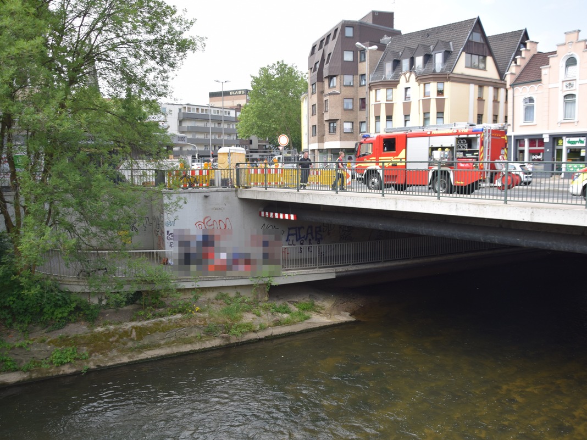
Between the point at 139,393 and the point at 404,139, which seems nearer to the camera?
the point at 139,393

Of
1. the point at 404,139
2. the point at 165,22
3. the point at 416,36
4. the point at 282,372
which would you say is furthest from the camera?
the point at 416,36

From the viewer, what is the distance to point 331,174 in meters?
17.4

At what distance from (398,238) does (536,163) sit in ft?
38.3

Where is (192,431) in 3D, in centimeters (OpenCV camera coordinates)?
(-234, 492, 1150)

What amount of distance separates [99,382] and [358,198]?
31.0ft

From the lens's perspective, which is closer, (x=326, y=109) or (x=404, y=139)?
(x=404, y=139)

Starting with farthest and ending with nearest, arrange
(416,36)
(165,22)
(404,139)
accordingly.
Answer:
(416,36)
(404,139)
(165,22)

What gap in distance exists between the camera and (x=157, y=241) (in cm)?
2100

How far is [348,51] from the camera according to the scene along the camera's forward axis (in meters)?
53.0

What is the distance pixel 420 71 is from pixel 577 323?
104ft

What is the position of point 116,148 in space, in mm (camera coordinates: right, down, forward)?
(-5904, -2389, 16592)

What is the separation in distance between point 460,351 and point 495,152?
335 inches

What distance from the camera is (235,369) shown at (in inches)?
587

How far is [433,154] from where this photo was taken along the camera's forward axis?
20.8 m

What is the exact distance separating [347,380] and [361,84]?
144 ft

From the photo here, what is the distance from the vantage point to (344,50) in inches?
2079

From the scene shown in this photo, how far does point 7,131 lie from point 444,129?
15916 mm

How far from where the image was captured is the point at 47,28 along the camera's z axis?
13.7 metres

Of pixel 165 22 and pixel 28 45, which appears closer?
pixel 28 45

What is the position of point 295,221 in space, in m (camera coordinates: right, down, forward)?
(0.11, 0.07, 21.47)

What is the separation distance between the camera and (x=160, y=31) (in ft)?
56.6

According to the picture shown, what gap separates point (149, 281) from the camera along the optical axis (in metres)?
16.7
